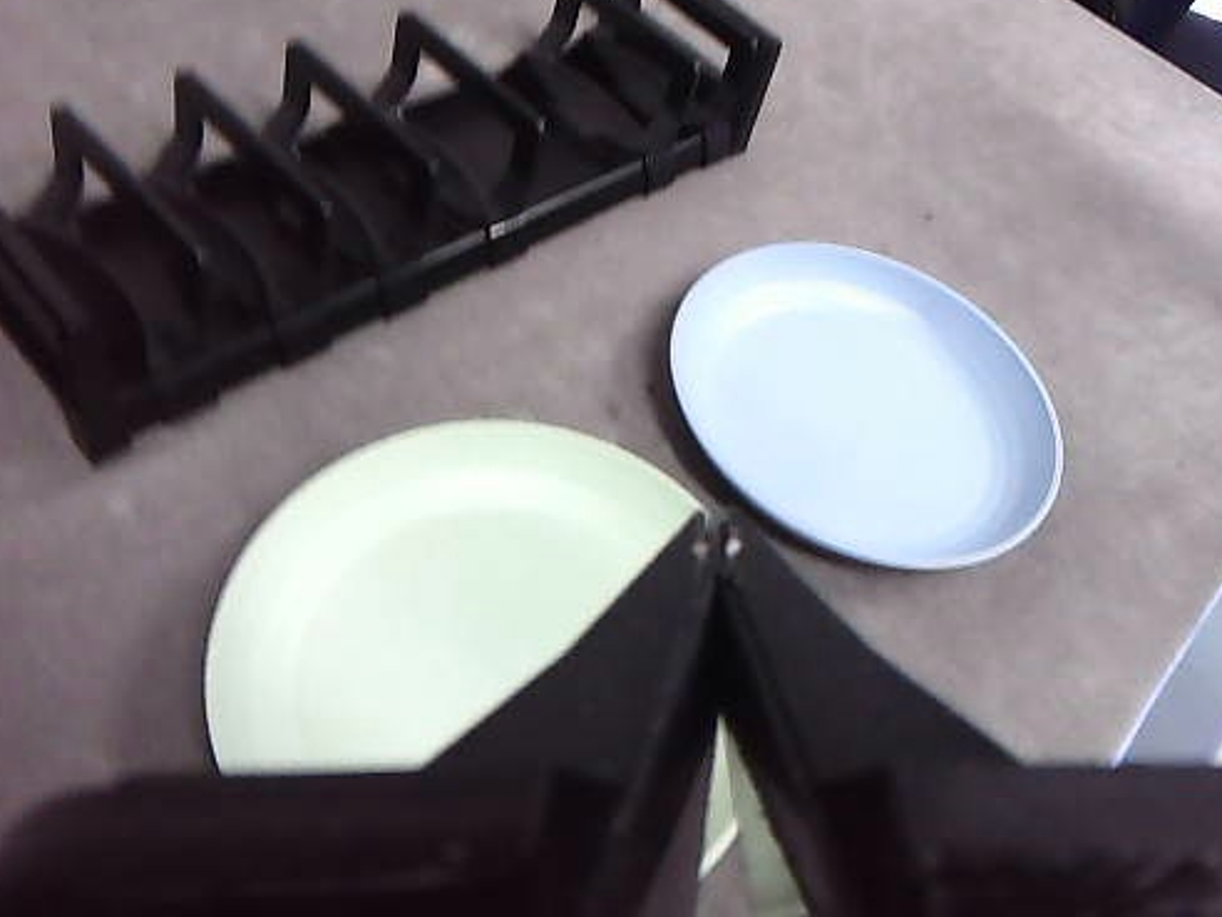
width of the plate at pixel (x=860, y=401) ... 0.200 meters.
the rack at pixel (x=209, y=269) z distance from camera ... 0.428 meters.
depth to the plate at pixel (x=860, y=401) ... 0.567 meters.
